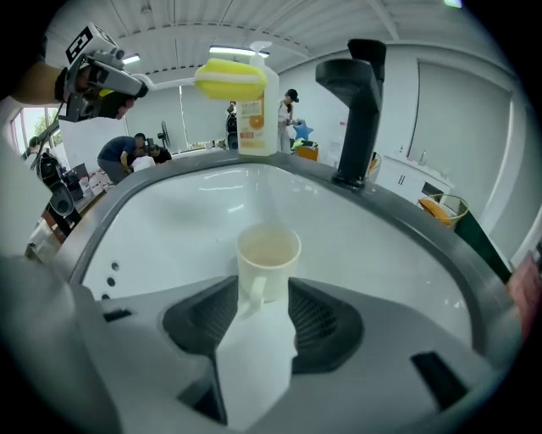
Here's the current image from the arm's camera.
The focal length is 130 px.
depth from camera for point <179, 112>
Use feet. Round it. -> 8 feet, roughly.
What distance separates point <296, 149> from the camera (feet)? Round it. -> The depth is 8 feet.
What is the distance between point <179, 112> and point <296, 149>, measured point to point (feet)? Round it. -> About 11 feet apart.
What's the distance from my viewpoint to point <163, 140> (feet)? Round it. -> That's 9 feet.
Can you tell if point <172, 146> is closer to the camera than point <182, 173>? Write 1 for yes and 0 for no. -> 0
